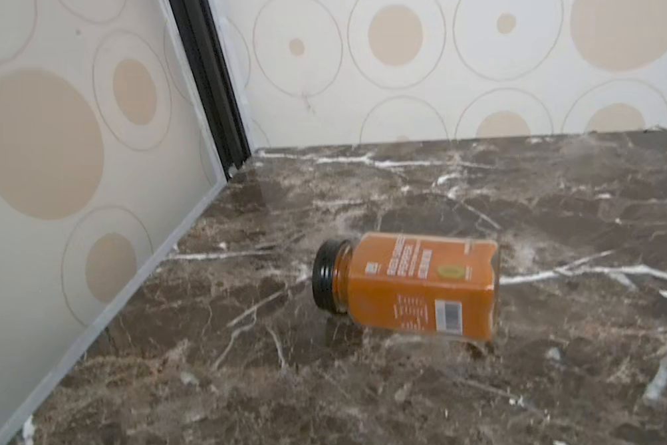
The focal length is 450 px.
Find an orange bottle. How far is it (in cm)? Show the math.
Location: (413, 284)
Endpoints: (311, 276), (496, 293)
Apparent size = √((496 − 311)² + (293 − 276)²) = 186 px
Real size ≈ 10.6 cm
Depth = focal length × real size / apparent size = 450 × 10.6 / 186 = 25.6 cm
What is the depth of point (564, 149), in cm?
42.1
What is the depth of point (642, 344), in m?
0.237
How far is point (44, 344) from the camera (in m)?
0.335
